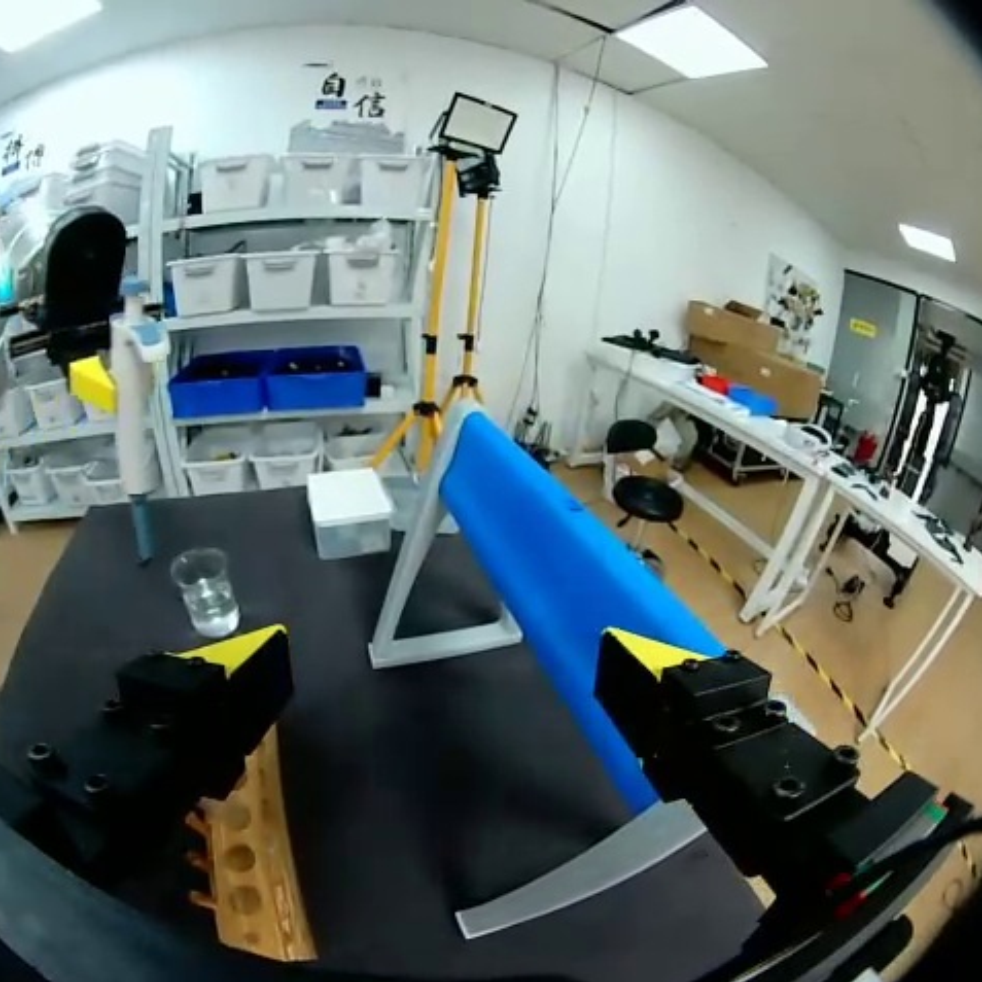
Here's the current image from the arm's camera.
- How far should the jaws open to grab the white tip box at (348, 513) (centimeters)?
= 10.6
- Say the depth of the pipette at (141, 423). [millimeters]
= 216
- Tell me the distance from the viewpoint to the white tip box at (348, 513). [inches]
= 21.7
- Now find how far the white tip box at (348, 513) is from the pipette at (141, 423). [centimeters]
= 34.8
